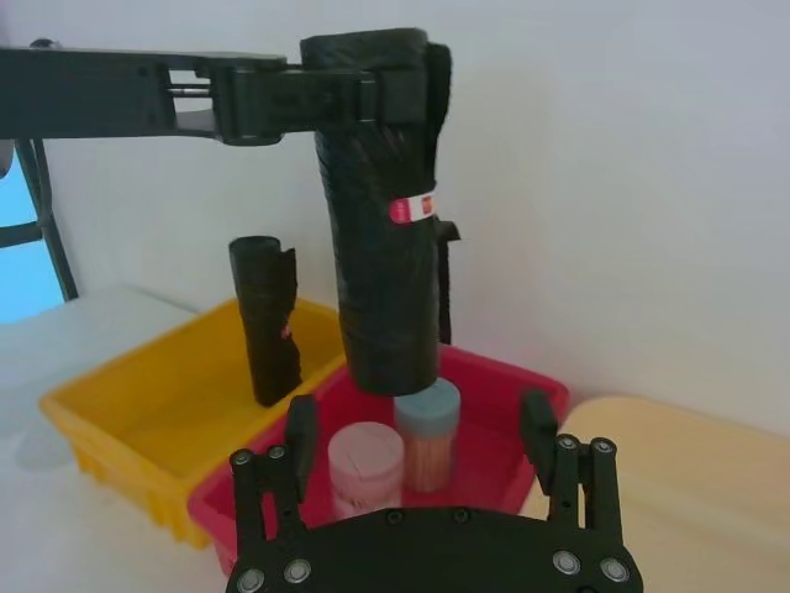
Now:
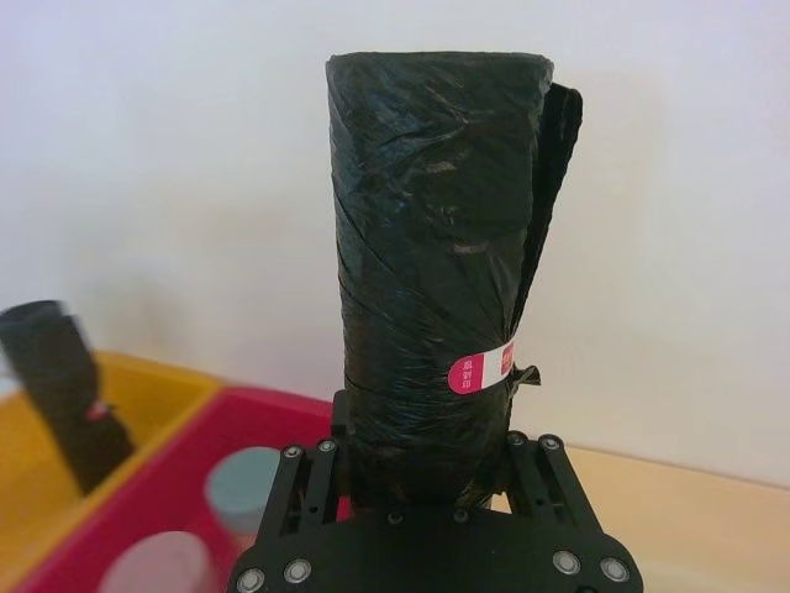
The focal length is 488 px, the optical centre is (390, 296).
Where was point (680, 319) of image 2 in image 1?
[734, 276]
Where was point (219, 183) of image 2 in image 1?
hidden
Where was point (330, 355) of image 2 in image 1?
hidden
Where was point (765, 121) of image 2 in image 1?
out of view
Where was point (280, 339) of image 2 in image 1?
hidden
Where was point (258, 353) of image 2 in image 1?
hidden
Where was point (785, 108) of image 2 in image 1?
out of view
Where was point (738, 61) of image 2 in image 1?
out of view
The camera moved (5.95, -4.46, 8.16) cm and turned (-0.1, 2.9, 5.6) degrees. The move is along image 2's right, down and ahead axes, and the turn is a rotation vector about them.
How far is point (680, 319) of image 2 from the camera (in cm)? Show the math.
Same point in image 1: (734, 276)
Lens distortion: small
Corrected for the turn = (734, 276) rotated by (0.1, -2.9, -5.6) degrees = (695, 245)
Parallax in y = 245 − 319 = -74 px
Pixels from centre = 245 − 296 = -51 px
Depth = (focal length × move down − pixels from centre × move ahead) ÷ parallax = (488 × (-4.46) − (-51) × 8.16) ÷ (-74) = (-2176.48 − (-416.16)) ÷ (-74) = -1760.32 ÷ (-74) = 23.8 cm
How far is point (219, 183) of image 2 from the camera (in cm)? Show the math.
Same point in image 1: hidden, so can't triangulate
Depth ≈ 33.0 cm
